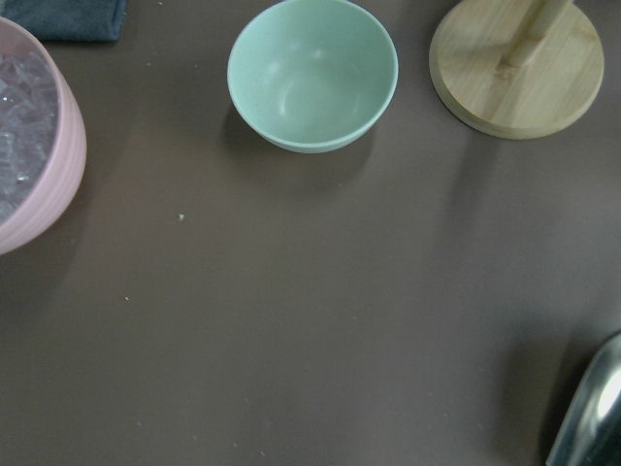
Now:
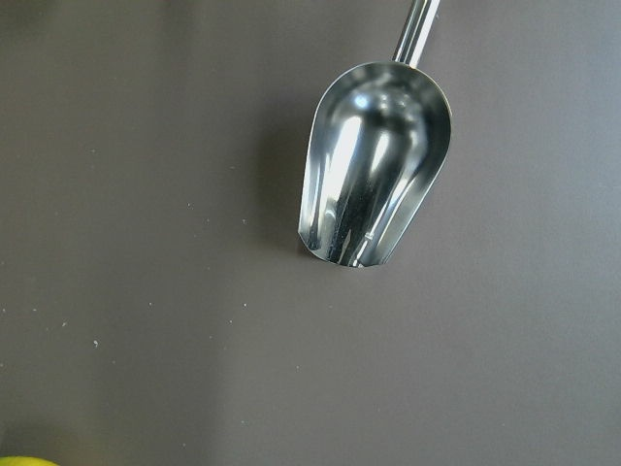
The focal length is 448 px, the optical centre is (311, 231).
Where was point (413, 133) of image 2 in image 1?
out of view
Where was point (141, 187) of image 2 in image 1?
[391, 366]
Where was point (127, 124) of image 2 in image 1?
[392, 302]
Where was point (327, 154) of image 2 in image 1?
[593, 395]
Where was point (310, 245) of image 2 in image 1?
out of view
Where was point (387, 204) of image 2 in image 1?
out of view
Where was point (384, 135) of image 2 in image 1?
out of view
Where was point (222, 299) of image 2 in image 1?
out of view
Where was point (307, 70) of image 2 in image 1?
[574, 295]
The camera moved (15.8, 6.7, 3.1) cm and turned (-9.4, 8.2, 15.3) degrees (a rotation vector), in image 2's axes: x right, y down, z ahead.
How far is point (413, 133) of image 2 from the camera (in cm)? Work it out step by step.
Same point in image 1: out of view, so can't triangulate
Estimated depth ~ 32.7 cm
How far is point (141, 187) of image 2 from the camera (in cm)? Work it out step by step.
Same point in image 1: (391, 366)
Lens distortion: small
Corrected for the turn = (391, 366) rotated by (9.4, -8.2, -15.3) degrees = (347, 272)
Disparity in x = 347 - 141 = 206 px
Pixels from centre = 347 - 311 = 36 px
Depth = (focal length * move right - pixels from centre * move ahead) / disparity = (448 * 15.8 - 36 * 3.1) / 206 = (7078.4 - 111.6) / 206 = 6966.8 / 206 = 33.8 cm
